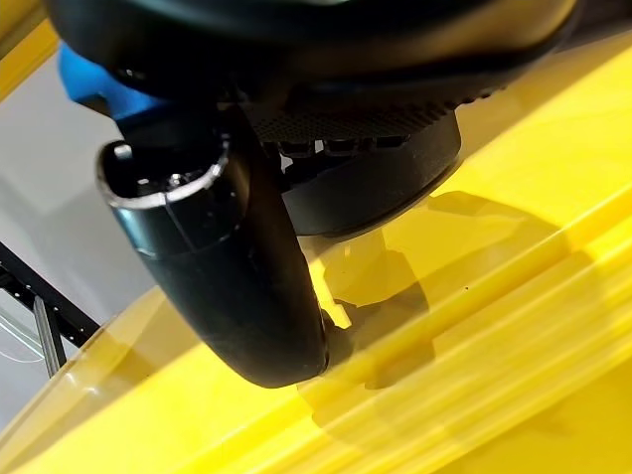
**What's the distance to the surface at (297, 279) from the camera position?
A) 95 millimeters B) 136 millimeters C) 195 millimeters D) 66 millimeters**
D) 66 millimeters

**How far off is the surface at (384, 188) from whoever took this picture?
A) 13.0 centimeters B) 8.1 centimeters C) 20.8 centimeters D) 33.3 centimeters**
A) 13.0 centimeters

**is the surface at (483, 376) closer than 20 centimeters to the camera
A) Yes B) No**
A) Yes

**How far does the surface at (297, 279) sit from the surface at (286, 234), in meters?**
0.011 meters

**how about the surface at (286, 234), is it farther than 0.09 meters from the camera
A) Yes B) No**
B) No

